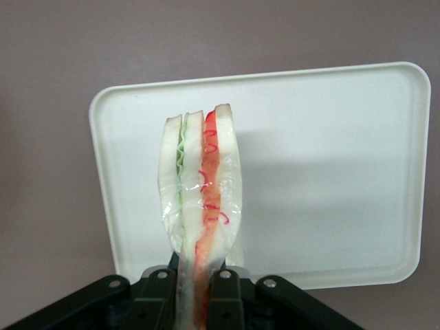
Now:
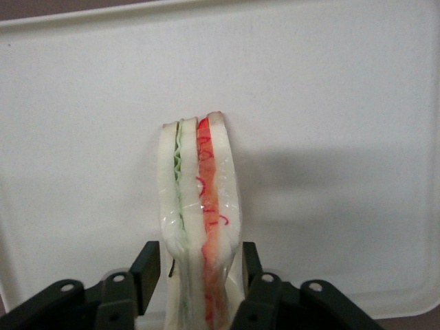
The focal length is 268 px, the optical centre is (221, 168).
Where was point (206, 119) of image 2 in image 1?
moved
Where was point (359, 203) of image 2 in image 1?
[359, 205]
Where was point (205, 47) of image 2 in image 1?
[265, 101]
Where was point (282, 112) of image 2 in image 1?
[312, 144]
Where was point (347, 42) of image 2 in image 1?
[356, 102]
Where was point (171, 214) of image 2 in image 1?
moved
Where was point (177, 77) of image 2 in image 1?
[246, 119]
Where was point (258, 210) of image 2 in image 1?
[292, 207]
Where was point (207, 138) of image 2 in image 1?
moved
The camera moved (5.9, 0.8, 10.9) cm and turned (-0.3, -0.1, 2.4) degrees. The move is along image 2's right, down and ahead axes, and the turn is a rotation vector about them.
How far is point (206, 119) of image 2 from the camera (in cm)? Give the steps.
In image 1: it moved, so can't triangulate
Depth by eye ≈ 18.3 cm
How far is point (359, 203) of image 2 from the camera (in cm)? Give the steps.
In image 1: (359, 205)
Lens distortion: small
Corrected for the turn = (359, 205) rotated by (0.3, 0.1, -2.4) degrees = (361, 198)
Disparity in y = 198 - 203 = -5 px, too small to triangulate
Depth by eye ≈ 21.5 cm
